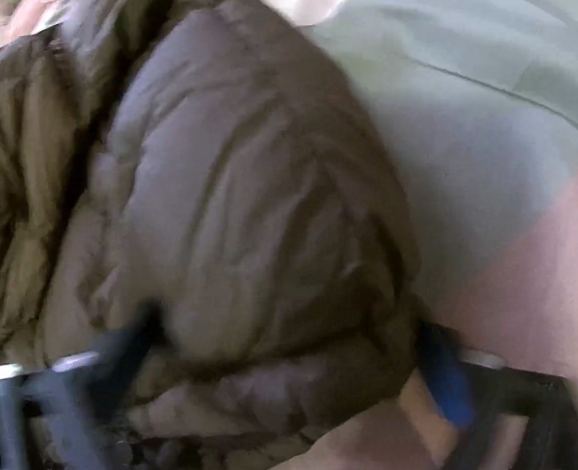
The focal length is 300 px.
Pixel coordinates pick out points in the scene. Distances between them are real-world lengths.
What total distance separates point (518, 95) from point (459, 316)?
9.1 centimetres

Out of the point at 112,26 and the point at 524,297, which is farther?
the point at 112,26

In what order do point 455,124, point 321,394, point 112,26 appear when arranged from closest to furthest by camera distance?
point 321,394 → point 455,124 → point 112,26

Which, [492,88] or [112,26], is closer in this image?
[492,88]

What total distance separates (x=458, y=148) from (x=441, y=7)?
79mm

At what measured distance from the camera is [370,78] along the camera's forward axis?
119 mm

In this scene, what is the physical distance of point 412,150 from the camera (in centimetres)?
10.8

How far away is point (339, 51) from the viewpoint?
0.414ft

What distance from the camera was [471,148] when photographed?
0.317 feet

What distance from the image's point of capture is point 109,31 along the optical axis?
13.4cm

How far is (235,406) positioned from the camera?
0.085 metres

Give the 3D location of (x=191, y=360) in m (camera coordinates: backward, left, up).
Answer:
(-0.094, 0.033, -0.043)

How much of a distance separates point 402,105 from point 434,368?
3.95 inches

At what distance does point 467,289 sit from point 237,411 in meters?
0.087

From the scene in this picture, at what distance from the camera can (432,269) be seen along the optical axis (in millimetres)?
99

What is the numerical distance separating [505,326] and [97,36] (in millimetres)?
265

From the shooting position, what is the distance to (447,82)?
102 millimetres

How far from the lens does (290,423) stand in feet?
0.258

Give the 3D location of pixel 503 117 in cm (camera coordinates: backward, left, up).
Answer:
(-9.0, -8.5, 4.4)

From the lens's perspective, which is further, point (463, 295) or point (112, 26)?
point (112, 26)

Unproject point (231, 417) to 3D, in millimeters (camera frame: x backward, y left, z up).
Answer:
(-86, 18, -60)

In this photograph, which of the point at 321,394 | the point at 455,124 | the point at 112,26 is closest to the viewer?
the point at 321,394
